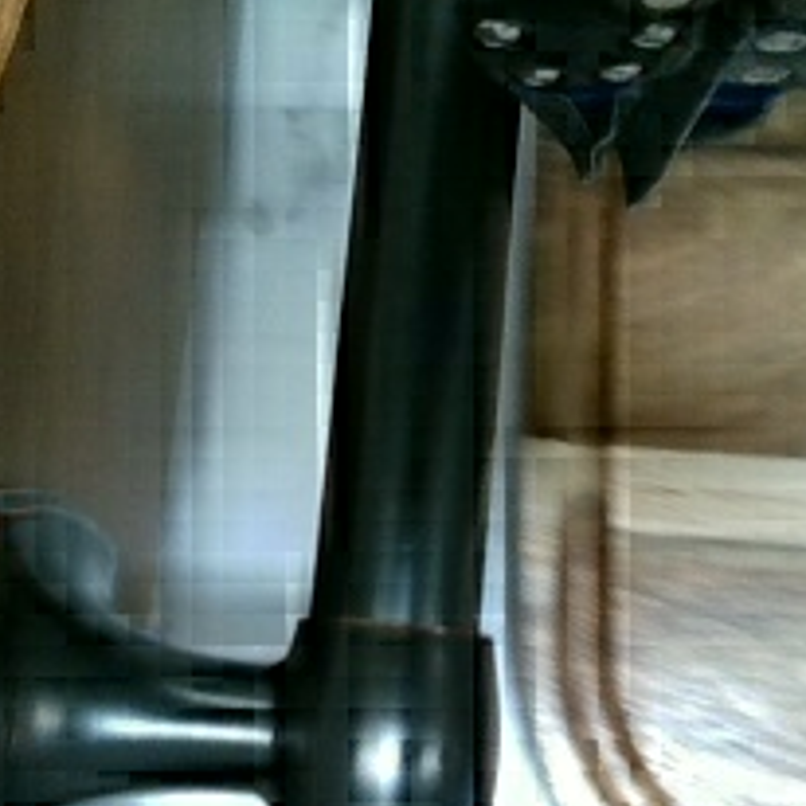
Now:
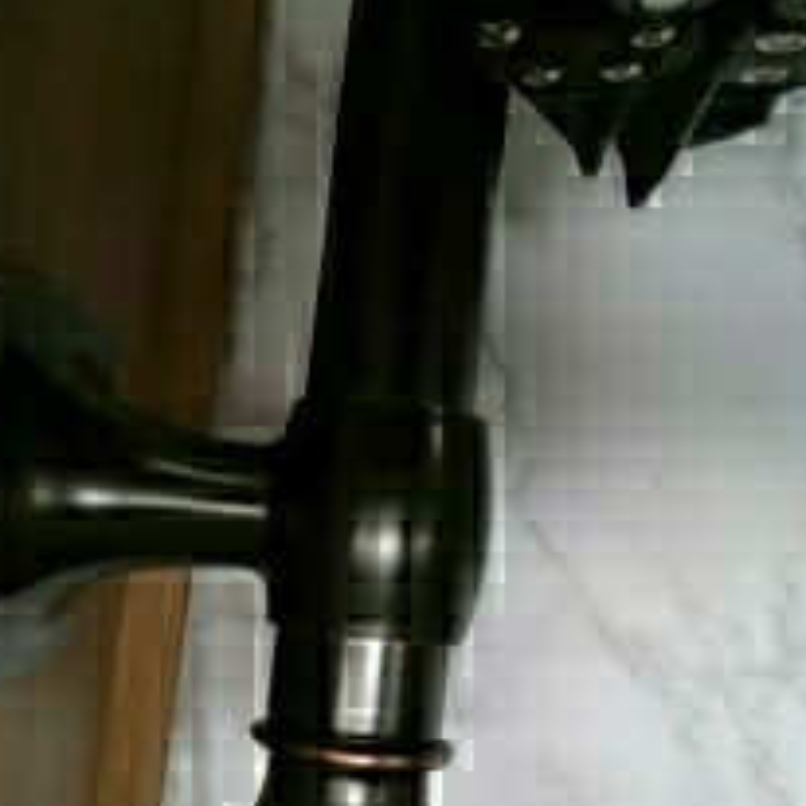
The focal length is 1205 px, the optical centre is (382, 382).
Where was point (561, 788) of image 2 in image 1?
out of view
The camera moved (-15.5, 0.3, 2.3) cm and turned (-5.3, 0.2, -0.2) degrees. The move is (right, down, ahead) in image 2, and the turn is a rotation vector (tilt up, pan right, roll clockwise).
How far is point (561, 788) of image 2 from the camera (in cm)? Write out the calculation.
Match in image 1: out of view, so can't triangulate
Depth by eye ≈ 20.1 cm
